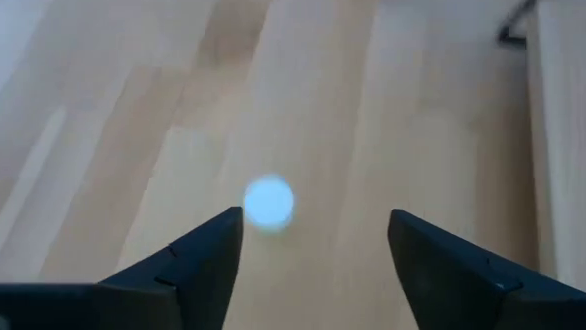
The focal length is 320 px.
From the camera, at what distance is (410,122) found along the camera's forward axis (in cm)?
25.3

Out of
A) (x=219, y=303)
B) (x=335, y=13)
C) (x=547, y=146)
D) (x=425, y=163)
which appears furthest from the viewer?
(x=335, y=13)

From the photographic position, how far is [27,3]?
282mm

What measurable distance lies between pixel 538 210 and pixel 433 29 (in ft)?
0.56

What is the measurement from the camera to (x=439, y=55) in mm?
274

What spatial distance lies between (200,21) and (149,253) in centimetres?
19.6

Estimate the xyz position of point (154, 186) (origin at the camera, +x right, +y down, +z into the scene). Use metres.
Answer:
(-0.101, 0.016, 0.232)

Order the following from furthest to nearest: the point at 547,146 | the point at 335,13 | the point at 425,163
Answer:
the point at 335,13 → the point at 425,163 → the point at 547,146

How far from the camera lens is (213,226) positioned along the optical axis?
87 millimetres

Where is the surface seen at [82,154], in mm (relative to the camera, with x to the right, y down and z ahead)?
(-158, -8, 238)

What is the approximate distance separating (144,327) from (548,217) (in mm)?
225

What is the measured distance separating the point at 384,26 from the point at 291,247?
0.668ft

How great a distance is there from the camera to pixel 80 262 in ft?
0.70

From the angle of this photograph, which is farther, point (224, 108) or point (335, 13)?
point (335, 13)

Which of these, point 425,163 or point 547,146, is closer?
point 547,146

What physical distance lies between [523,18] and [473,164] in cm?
12.8

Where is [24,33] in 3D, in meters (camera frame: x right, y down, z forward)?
(-0.231, -0.113, 0.272)

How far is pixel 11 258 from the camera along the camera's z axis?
213 mm

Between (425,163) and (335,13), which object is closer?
(425,163)

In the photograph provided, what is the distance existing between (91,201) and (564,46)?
349 millimetres

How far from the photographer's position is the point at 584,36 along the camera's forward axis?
227mm

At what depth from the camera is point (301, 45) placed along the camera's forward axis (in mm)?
274

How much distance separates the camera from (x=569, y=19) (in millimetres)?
232
